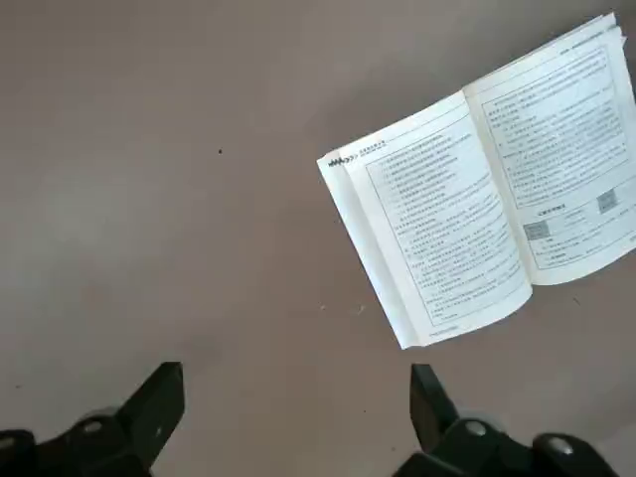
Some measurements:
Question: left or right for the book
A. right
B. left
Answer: A

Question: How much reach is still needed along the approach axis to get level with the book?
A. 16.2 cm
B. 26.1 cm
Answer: B

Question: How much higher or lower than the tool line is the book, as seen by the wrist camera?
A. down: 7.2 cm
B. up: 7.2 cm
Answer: B

